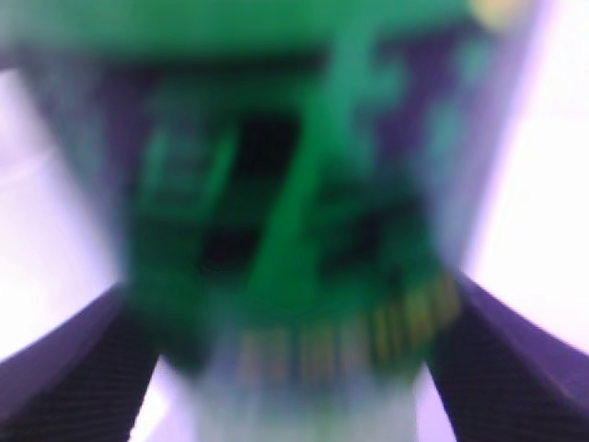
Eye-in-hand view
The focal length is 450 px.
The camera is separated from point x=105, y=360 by 88 mm.
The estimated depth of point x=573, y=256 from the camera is 220 mm.
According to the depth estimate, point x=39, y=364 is 75 mm from the camera.
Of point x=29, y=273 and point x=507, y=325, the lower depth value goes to point x=507, y=325.
